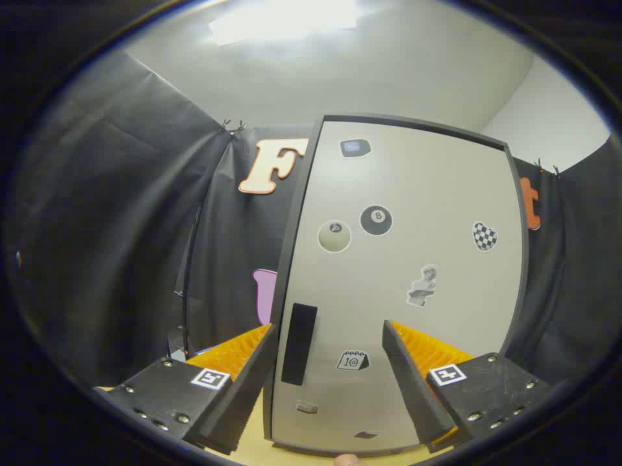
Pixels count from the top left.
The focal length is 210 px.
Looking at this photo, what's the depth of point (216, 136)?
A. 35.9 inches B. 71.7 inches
A

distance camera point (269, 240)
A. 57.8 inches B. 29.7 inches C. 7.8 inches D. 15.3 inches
B

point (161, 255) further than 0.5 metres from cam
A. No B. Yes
B

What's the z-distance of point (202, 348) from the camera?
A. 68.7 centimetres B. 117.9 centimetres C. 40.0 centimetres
A

